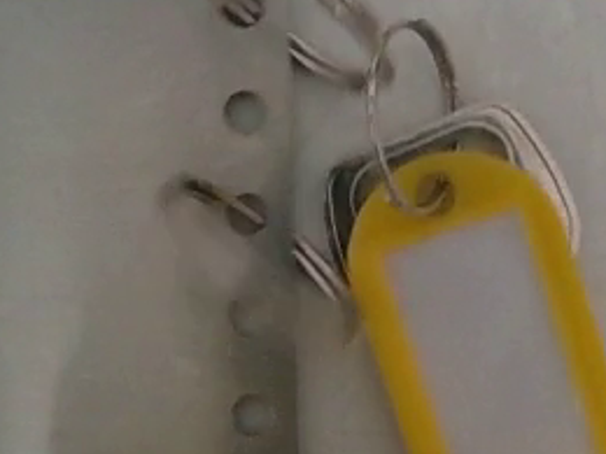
How much distance separates the camera from the point at (383, 231) (centimeters)? Round it.
Answer:
9
Depth to the point at (395, 220), please. Report lengths in centimeters. Round it.
Answer:
9
What's the distance from my viewpoint to the point at (360, 292) (centimeters)? Round it.
Answer:
9
How far from the camera would you say the point at (141, 52) is (centimeters)? Round it.
Answer:
10
depth of the point at (374, 208)
Report lengths in centimeters. Round it.
Answer:
9
So how far away from us is the point at (66, 185) in this picture (centimeters)? Round it.
Answer:
9
Along the viewing direction, how far away is the point at (595, 410) (centimeters)? Round it.
Answer:
9
